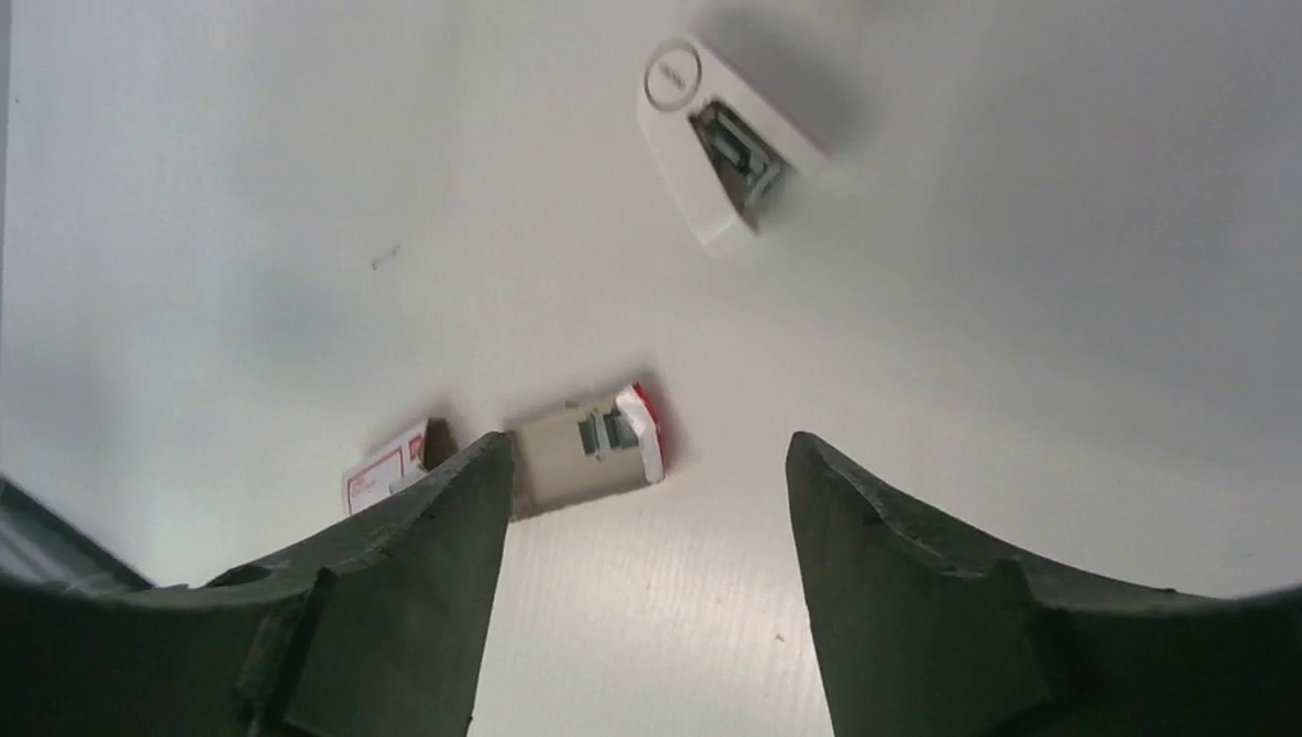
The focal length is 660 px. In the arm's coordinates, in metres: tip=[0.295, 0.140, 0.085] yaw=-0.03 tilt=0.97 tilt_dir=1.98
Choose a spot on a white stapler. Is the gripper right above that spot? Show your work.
White stapler: at (725, 142)
Where the gripper would land: (778, 410)
Gap right in the image ≈ -0.012 m
Gap up in the image ≈ 0.086 m
Image right, in the arm's axes = (cos(yaw), sin(yaw)) = (cos(-0.03), sin(-0.03)) = (1.000, -0.030)
Image up, in the arm's axes = (-sin(yaw), cos(yaw)) = (0.030, 1.000)
Move = gap right × image right + gap up × image up = -0.012 × (1.000, -0.030) + 0.086 × (0.030, 1.000) = (-0.009, 0.086) m
Target = tip + move = (0.295, 0.140) + (-0.009, 0.086) = (0.286, 0.226) m
Length of the move = √((-0.009)² + 0.086²) = 0.086 m
Lined up (within 0.02 m)? 0.086 ≥ 0.02, so no
